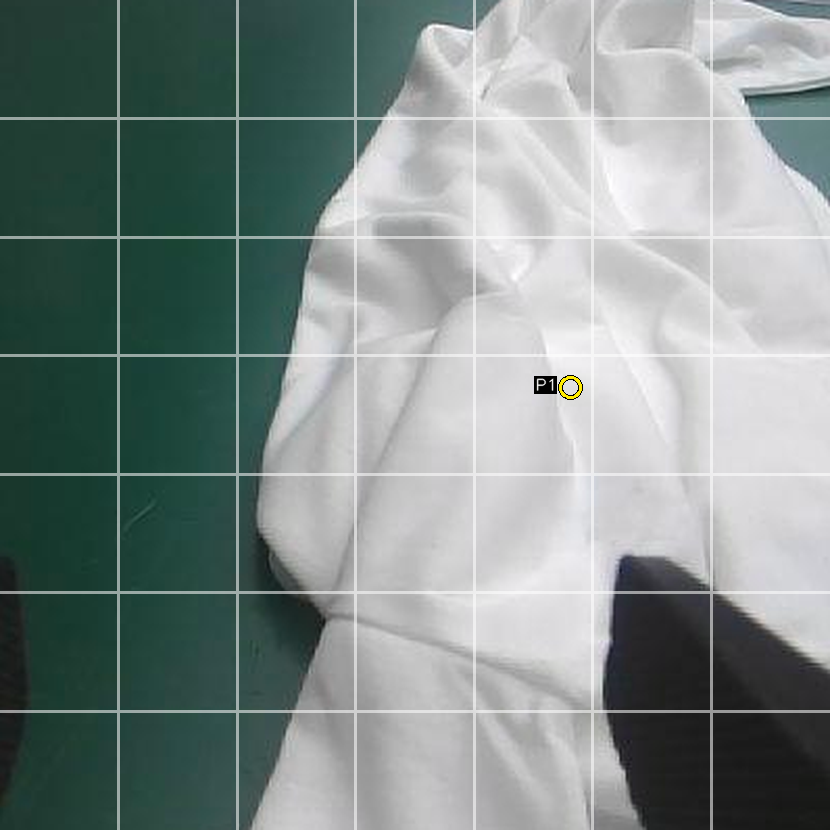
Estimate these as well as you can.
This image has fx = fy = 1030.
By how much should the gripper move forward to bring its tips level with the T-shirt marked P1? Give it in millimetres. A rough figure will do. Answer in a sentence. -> Depth-wise, along the approach, the T-shirt marked P1 lies in front of the fingers by 184 millimeters.
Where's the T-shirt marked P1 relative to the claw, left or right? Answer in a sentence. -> In the photo, the T-shirt marked P1 is found to the right of the gripper.
